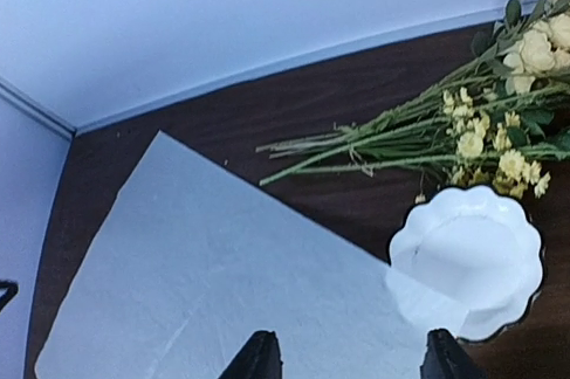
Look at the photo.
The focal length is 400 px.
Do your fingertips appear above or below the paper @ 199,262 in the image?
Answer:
below
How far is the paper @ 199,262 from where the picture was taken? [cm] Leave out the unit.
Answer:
46.3
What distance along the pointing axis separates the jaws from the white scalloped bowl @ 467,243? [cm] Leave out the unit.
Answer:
21.8
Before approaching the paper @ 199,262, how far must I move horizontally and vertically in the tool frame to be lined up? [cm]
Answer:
left: 18.5; down: 24.4
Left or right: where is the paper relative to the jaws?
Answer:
left
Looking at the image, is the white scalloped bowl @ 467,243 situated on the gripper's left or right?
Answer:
right
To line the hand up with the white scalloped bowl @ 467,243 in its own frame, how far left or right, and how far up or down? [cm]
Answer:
right: 11.3; down: 14.4
